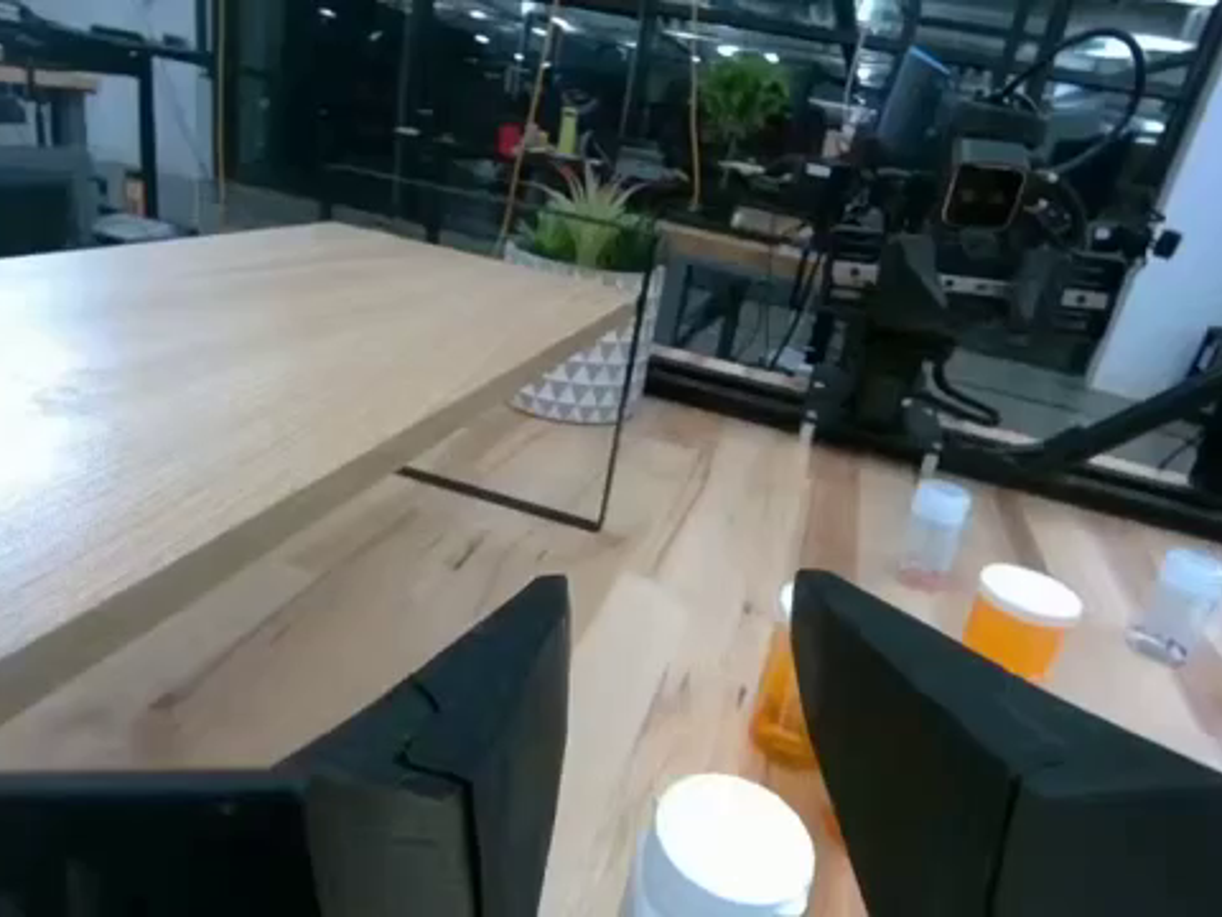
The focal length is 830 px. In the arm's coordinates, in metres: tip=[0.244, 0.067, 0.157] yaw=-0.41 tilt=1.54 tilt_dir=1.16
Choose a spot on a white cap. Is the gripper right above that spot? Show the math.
White cap: at (1022, 589)
Where the gripper would land: (635, 792)
Gap right in the image ≈ 0.204 m
Gap up in the image ≈ 0.243 m
Image right, in the arm's axes = (cos(yaw), sin(yaw)) = (cos(-0.41), sin(-0.41)) = (0.917, -0.399)
Image up, in the arm's axes = (-sin(yaw), cos(yaw)) = (0.399, 0.917)
Move = gap right × image right + gap up × image up = 0.204 × (0.917, -0.399) + 0.243 × (0.399, 0.917) = (0.284, 0.141) m
Goal = tip + move = (0.244, 0.067) + (0.284, 0.141) = (0.528, 0.208) m
Length of the move = √(0.284² + 0.141²) = 0.317 m
Lined up (within 0.02 m)? 0.317 ≥ 0.02, so no
